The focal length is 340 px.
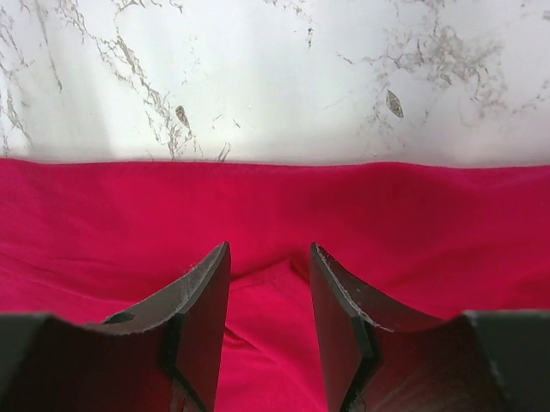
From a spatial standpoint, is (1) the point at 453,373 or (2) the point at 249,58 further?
(2) the point at 249,58

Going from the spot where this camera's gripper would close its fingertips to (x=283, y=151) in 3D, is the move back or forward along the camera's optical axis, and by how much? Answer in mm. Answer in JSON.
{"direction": "forward", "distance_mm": 40}

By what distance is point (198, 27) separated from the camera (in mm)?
196

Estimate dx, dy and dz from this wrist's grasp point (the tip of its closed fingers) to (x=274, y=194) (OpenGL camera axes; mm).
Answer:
(2, 28, -36)

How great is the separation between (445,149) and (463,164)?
0.01 m

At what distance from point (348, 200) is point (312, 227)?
2.5cm

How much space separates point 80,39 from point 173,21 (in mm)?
86

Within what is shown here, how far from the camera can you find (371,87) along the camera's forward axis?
162 millimetres

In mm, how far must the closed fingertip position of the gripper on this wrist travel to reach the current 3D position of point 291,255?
39

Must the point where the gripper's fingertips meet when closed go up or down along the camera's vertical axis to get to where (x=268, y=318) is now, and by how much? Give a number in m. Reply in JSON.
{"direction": "down", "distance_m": 0.046}

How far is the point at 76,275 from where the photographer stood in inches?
11.42

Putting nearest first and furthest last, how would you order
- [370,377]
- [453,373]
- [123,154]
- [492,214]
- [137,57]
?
[453,373] → [370,377] → [492,214] → [137,57] → [123,154]

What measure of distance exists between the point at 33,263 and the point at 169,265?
0.18 metres

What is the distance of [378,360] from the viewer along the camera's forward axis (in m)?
0.06

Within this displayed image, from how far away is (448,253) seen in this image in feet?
0.48

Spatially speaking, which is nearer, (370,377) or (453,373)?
(453,373)

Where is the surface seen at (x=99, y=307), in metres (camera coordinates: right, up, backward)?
(-0.148, -0.086, -0.283)

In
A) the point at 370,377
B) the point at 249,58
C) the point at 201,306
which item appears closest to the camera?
the point at 370,377

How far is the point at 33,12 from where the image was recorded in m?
0.25

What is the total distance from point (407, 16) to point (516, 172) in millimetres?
83

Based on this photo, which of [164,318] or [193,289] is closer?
[164,318]

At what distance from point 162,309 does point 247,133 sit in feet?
0.44

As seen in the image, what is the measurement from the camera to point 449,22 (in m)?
0.14

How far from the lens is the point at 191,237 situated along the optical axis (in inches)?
8.80

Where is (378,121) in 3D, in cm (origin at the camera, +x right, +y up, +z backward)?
(5.1, 4.2, -16.4)

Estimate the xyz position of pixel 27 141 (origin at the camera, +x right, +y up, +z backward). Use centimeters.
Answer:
(-21.4, 5.7, -29.0)

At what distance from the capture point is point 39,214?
298mm
